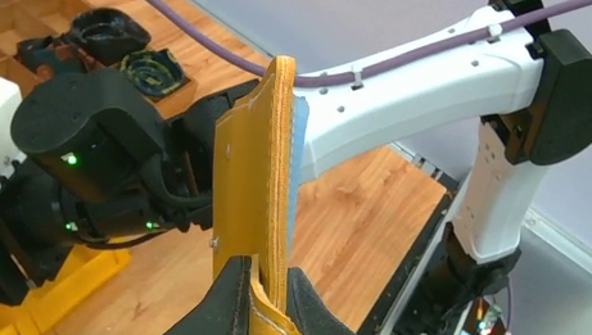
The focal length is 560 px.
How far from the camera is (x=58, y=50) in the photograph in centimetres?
68.3

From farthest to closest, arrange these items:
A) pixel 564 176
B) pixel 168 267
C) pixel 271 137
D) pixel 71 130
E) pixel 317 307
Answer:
pixel 564 176 > pixel 168 267 > pixel 71 130 > pixel 271 137 > pixel 317 307

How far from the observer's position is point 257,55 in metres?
0.968

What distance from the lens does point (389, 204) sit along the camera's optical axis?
83.9cm

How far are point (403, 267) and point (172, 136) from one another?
1.586ft

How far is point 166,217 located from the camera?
0.344m

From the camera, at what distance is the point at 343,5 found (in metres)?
0.962

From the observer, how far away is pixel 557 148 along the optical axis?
0.436m

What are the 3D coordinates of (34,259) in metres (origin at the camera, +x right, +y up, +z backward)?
(-0.188, -0.066, -0.386)

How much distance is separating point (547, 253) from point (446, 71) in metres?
0.649

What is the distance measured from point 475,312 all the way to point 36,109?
637 mm

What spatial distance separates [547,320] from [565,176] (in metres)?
0.243

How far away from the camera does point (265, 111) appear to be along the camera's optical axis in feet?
0.448

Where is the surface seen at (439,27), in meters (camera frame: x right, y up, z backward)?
(0.226, 0.220, -0.900)

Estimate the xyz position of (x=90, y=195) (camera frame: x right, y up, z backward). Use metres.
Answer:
(-0.123, -0.017, -0.326)

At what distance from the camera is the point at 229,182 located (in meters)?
0.162

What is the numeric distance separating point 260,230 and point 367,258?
63.6cm

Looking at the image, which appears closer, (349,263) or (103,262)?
(103,262)

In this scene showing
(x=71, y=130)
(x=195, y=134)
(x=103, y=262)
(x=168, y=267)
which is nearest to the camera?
(x=71, y=130)

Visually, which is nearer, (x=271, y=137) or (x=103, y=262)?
(x=271, y=137)

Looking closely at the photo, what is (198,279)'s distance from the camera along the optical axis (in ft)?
2.062

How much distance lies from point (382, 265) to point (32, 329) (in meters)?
0.445

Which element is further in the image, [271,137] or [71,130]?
[71,130]
